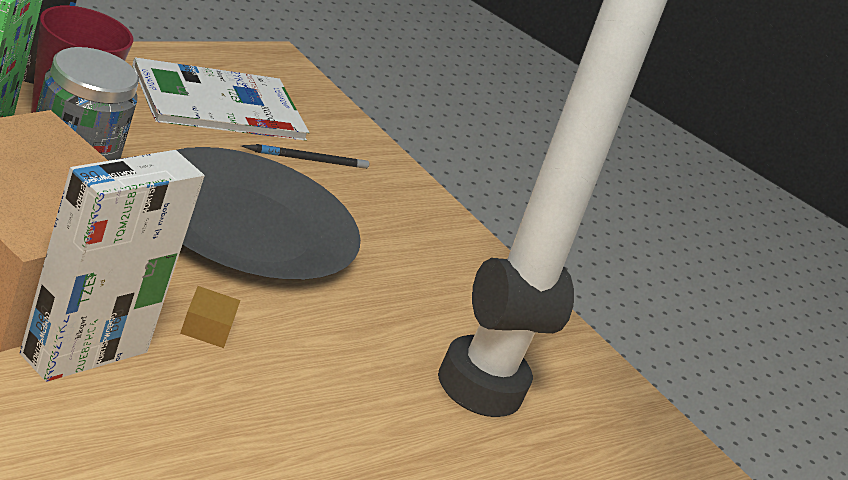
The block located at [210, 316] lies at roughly 1.24 m from the camera.
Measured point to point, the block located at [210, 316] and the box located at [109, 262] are 0.15 m apart.
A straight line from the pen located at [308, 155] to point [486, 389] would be 0.40 m long.
